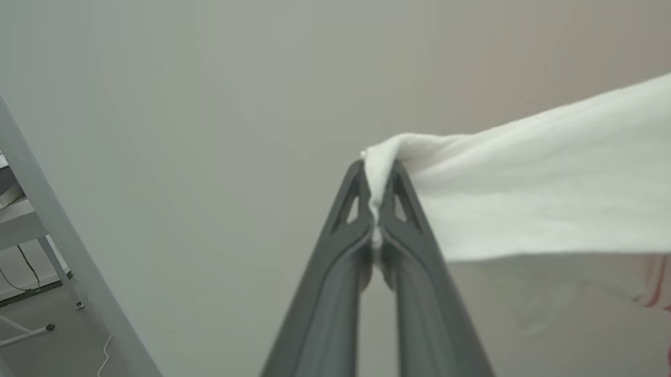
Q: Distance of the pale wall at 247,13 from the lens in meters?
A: 0.301
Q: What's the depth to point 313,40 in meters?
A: 0.311
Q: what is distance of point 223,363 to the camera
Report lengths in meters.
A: 0.447
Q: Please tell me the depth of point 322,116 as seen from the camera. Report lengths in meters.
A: 0.338
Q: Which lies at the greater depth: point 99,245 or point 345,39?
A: point 99,245
